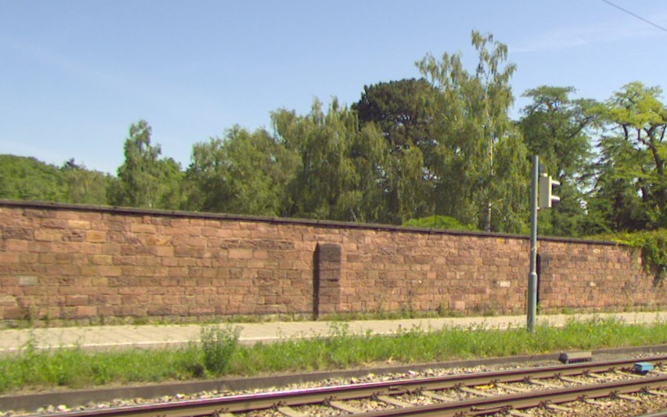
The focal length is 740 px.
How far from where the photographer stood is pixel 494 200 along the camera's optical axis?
39997mm

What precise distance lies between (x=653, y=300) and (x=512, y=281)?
653cm

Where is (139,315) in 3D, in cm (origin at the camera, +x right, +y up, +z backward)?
(-348, -190, -1406)

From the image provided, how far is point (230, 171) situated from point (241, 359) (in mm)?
56945

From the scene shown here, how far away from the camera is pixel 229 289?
1504 centimetres

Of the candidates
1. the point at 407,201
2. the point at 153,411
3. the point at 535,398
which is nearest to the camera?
the point at 153,411

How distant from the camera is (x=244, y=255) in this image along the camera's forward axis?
1523 cm

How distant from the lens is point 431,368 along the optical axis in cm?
1006

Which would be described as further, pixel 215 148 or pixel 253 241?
pixel 215 148

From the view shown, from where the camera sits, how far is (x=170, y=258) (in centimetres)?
1446

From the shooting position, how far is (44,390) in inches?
304

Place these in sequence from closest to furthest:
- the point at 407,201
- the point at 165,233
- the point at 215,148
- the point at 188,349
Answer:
1. the point at 188,349
2. the point at 165,233
3. the point at 407,201
4. the point at 215,148

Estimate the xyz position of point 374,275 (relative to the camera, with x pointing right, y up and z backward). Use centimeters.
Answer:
(93, -147, -1684)

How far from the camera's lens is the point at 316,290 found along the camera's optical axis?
1602 cm

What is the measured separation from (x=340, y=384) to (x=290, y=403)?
4.00 feet

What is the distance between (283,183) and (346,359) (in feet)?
187

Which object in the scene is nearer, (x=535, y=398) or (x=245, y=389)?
(x=535, y=398)

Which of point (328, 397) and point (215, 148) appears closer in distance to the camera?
point (328, 397)

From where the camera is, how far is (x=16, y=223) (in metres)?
13.2

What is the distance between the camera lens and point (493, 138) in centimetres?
4490

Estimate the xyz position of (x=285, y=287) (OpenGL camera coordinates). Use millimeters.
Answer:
(-977, -1590, -15653)

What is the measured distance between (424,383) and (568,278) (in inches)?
495

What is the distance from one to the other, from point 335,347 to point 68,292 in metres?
5.83
